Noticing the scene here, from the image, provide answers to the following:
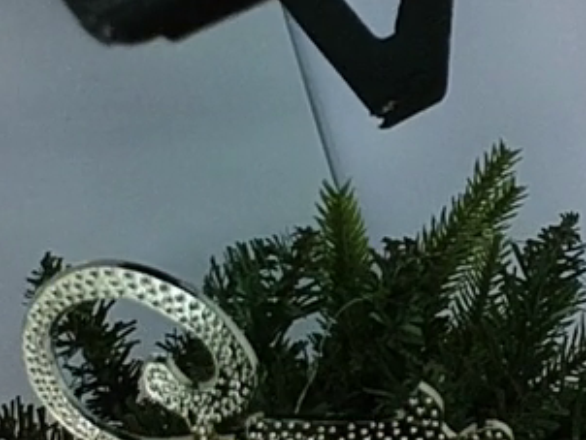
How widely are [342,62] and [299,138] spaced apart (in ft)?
1.846

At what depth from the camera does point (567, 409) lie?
18.0 cm

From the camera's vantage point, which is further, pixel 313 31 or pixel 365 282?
pixel 365 282

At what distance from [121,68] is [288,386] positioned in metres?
0.426

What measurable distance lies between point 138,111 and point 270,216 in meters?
0.156

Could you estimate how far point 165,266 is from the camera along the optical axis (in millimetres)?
529

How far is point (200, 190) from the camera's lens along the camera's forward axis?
57.6 cm

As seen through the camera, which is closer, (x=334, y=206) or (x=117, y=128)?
(x=334, y=206)

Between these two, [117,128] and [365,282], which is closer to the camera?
[365,282]

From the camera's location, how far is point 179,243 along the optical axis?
544mm

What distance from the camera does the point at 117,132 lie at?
537 mm

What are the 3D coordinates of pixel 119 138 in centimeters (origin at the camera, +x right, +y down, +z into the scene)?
(-14.4, -6.6, 53.7)

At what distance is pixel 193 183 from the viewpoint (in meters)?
0.575

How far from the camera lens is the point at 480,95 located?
22.94 inches

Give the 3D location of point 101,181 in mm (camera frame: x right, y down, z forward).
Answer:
(-151, -30, 513)

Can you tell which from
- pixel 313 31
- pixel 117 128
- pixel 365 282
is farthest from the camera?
pixel 117 128

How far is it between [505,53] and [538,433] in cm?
44.9

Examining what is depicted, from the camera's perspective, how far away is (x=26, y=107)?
48.6 cm

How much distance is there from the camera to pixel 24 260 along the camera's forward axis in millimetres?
449

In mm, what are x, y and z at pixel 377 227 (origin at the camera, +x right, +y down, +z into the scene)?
(87, 8, 682)

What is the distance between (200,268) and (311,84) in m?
0.273

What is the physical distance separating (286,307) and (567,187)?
382mm

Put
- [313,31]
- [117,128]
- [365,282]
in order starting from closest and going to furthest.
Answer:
[313,31]
[365,282]
[117,128]
